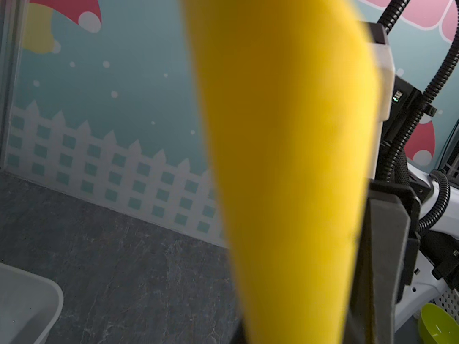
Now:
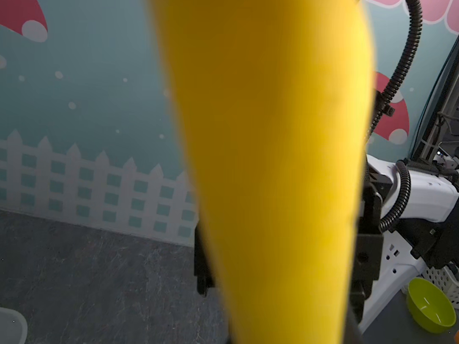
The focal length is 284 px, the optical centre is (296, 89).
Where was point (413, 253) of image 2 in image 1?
[435, 273]
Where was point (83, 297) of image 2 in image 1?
[109, 277]
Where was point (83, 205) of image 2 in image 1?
[112, 189]
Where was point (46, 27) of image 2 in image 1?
[101, 19]
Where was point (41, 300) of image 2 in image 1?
[72, 275]
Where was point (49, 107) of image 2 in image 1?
[93, 93]
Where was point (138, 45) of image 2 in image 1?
[181, 43]
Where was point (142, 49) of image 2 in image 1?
[184, 47]
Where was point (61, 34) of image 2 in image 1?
[113, 26]
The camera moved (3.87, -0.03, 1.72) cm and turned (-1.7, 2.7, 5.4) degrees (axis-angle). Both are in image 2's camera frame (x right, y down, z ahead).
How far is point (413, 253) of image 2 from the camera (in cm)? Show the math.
Same point in image 1: (435, 273)
Lens distortion: small, but non-square pixels can throw off triangulation
Depth by eye ≈ 41.8 cm
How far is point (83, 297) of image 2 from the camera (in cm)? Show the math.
Same point in image 1: (109, 277)
Lens distortion: small, but non-square pixels can throw off triangulation
Depth by eye ≈ 50.9 cm
